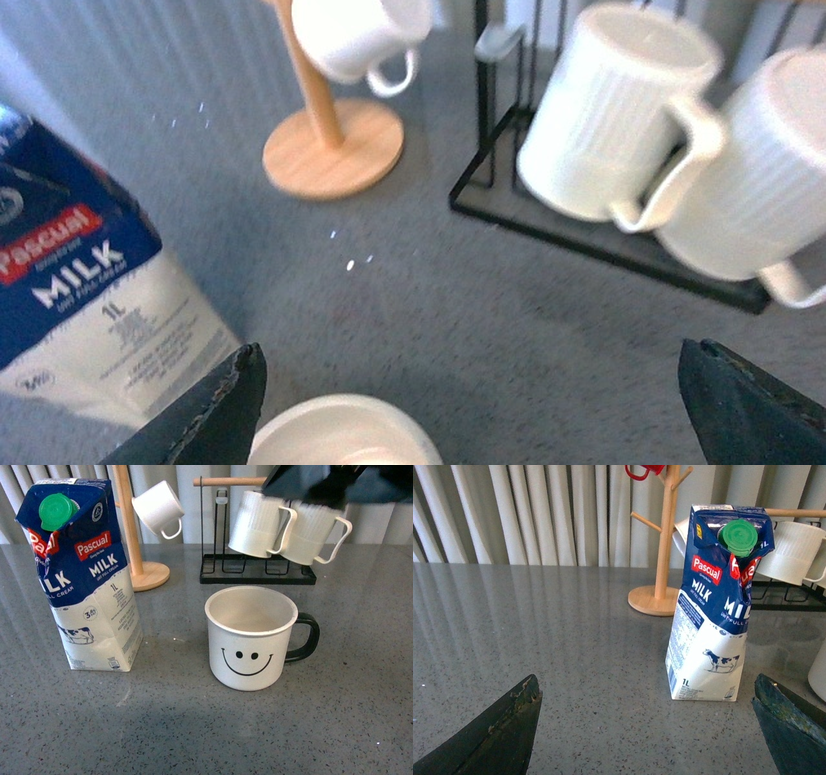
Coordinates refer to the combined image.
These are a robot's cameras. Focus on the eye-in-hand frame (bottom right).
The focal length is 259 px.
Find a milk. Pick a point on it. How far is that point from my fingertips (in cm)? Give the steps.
Where the fingertips would meet: at (642, 678), depth: about 10.2 cm
Milk: at (713, 614), depth: about 23.4 cm
Ahead = object depth - fingertip depth = 23.4 - 10.2 = 13.2 cm
Right of the fingertips: about 7.6 cm
Down from the fingertips: about -3.1 cm
Total distance = sqrt(ahead^2 + right^2 + down^2) = sqrt(13.2^2 + 7.6^2 + (-3.1)^2) = 15.5 cm
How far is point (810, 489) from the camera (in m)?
0.615
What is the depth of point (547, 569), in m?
0.692
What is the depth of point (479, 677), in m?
0.321
